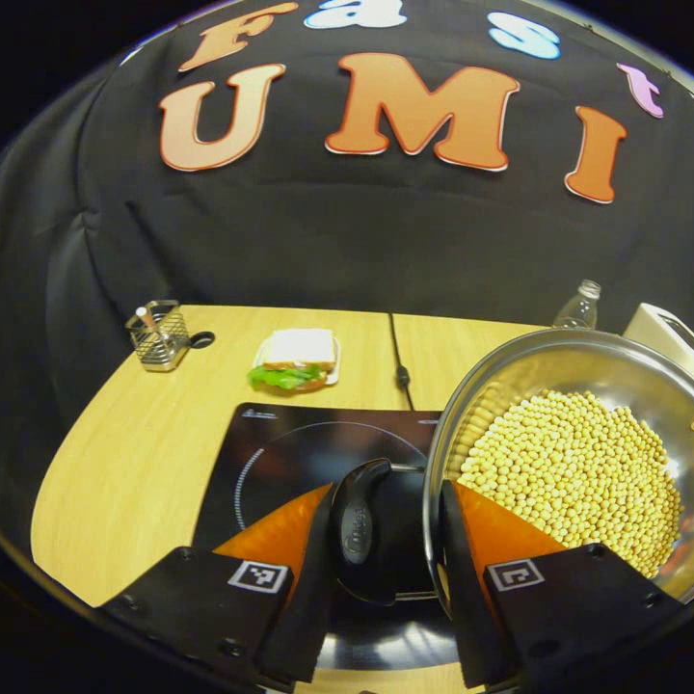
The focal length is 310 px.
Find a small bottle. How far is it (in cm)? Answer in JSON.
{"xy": [578, 314], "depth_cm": 36.8}
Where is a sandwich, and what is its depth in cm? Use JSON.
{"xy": [295, 367], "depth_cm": 44.5}
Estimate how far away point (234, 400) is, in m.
0.414
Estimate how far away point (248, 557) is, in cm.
6.9
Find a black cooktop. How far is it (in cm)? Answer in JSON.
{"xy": [291, 446], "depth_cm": 31.3}
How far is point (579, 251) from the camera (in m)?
0.534
